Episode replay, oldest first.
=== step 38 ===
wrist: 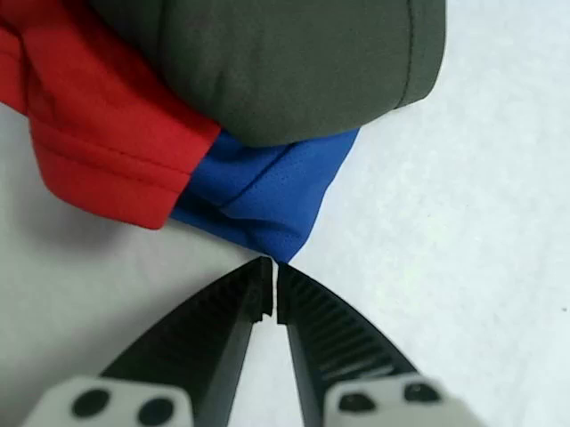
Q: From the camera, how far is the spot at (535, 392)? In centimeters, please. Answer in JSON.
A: {"result_cm": 14.6}
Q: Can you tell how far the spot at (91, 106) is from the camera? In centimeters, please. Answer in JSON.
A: {"result_cm": 9.3}
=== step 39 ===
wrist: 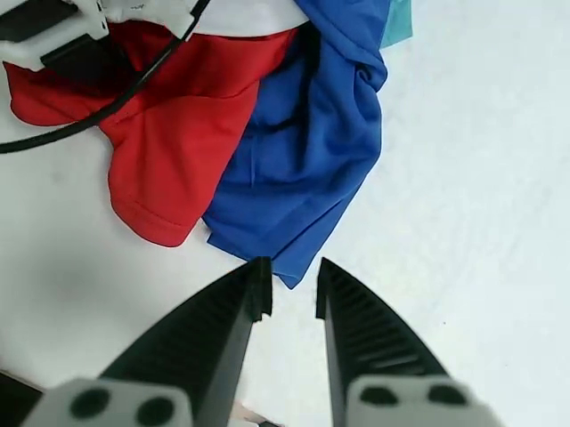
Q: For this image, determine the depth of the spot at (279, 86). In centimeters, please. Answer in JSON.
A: {"result_cm": 23.5}
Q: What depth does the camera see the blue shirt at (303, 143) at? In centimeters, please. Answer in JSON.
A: {"result_cm": 23.5}
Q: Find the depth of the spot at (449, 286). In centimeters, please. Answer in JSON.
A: {"result_cm": 26.9}
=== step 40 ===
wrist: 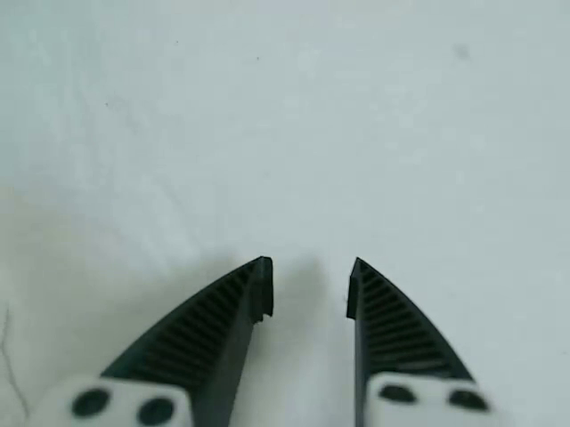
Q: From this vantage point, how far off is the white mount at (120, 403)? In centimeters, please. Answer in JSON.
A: {"result_cm": 7.2}
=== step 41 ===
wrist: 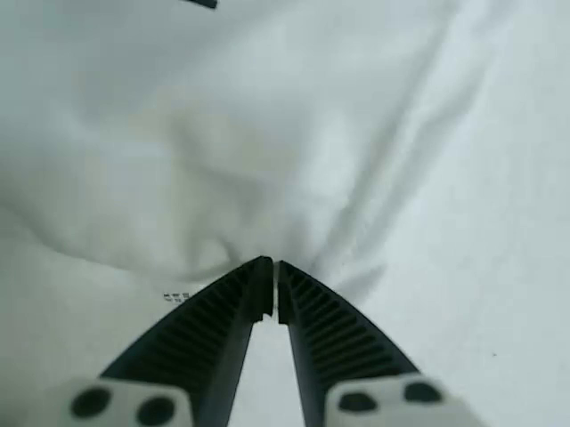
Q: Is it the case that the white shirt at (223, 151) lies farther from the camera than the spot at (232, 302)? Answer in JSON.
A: {"result": true}
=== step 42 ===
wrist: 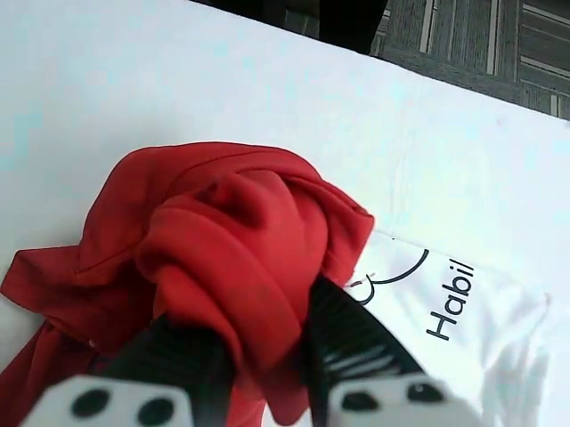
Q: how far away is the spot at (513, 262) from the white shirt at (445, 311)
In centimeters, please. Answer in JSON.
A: {"result_cm": 8.4}
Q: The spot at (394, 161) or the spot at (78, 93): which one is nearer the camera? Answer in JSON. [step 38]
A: {"result": "spot at (78, 93)"}
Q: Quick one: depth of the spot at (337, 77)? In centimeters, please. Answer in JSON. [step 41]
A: {"result_cm": 12.9}
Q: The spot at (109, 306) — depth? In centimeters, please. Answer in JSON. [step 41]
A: {"result_cm": 14.9}
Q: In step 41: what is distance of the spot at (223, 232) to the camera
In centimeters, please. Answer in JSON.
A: {"result_cm": 14.2}
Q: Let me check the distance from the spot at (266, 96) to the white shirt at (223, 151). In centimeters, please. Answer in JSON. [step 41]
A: {"result_cm": 2.3}
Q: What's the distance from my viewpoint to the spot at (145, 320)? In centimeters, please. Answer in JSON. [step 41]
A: {"result_cm": 15.1}
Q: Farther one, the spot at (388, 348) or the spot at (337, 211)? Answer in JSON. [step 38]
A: {"result": "spot at (337, 211)"}
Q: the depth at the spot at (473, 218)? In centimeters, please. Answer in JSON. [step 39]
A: {"result_cm": 26.1}
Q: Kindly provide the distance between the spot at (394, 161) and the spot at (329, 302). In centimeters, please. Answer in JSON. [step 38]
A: {"result_cm": 6.3}
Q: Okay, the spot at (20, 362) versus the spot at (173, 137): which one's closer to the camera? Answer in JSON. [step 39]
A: {"result": "spot at (173, 137)"}
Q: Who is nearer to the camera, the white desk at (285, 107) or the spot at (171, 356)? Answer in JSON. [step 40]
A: {"result": "spot at (171, 356)"}
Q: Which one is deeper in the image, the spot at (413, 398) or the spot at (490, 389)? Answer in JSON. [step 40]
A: {"result": "spot at (490, 389)"}
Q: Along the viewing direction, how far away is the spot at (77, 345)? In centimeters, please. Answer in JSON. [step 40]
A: {"result_cm": 14.0}
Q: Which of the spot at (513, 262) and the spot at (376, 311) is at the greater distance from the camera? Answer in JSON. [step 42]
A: {"result": "spot at (513, 262)"}
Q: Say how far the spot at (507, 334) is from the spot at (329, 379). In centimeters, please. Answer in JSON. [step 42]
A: {"result_cm": 25.1}
